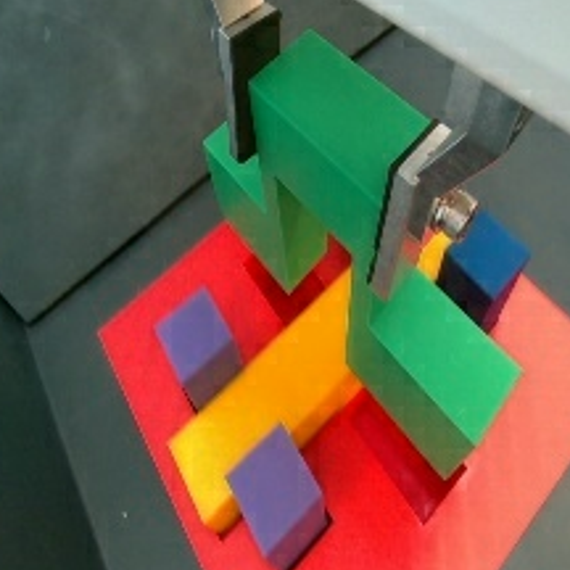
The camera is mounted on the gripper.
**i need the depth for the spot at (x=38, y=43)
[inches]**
13.1 in.

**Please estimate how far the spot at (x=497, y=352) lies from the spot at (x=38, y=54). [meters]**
0.369 m.

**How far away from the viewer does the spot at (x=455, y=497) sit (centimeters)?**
21.2 cm.

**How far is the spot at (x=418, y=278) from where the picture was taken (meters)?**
0.182 m.

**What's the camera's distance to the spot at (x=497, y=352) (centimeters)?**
16.5 cm.

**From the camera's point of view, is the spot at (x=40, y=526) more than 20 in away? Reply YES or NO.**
NO.

